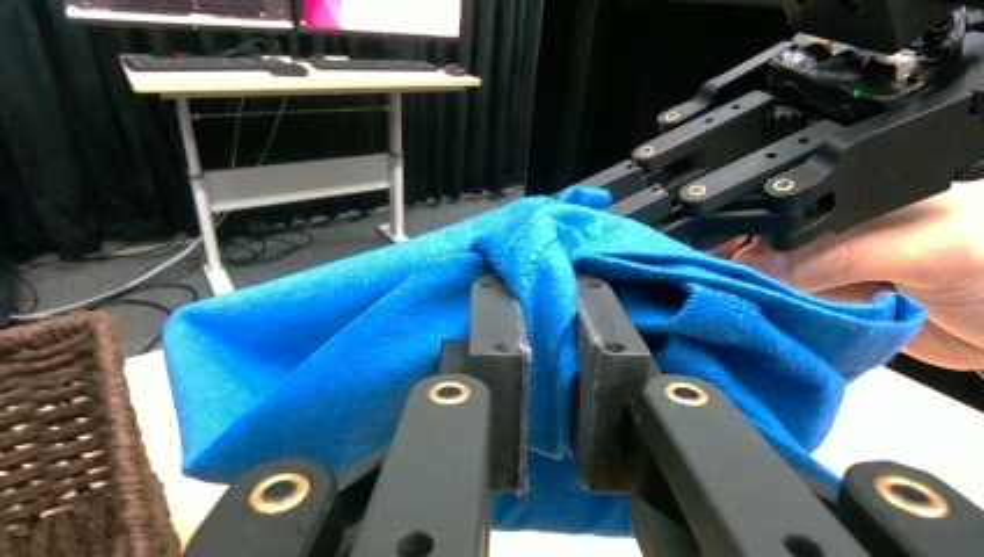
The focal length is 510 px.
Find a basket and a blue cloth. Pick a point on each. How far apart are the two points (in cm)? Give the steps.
Basket: at (84, 504), depth ≈ 27.2 cm
Blue cloth: at (316, 407), depth ≈ 10.4 cm
Gap in the image plane ≈ 20.9 cm
Depth gap = 27.2 - 10.4 = 16.8 cm
Straight-line distance = sqrt(gap in the image plane^2 + depth gap^2) = sqrt(20.9^2 + 16.8^2) = 26.8 cm
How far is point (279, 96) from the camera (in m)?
1.950
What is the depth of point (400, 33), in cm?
190.6
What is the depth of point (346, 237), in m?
2.277
